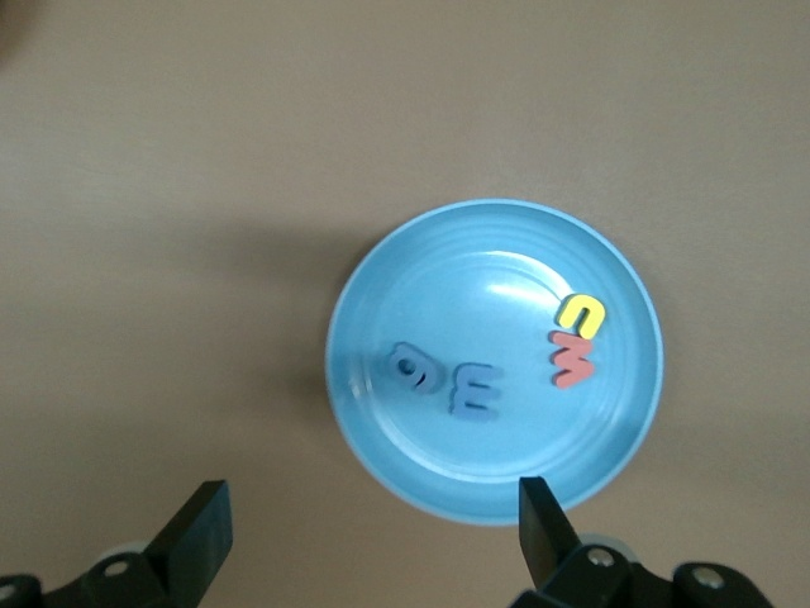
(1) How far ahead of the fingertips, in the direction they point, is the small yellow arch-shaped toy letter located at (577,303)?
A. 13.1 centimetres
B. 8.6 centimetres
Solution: A
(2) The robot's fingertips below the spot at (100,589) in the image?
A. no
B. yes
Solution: A
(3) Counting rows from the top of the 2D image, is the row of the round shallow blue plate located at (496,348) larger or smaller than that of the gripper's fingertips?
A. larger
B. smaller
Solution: B
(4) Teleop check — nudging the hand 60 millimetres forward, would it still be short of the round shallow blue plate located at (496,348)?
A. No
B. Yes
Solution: B
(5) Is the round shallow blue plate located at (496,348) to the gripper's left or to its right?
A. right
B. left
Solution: A
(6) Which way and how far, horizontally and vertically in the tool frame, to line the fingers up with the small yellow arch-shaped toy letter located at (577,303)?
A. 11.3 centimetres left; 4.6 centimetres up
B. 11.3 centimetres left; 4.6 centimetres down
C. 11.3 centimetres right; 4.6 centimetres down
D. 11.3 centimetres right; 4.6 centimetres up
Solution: D
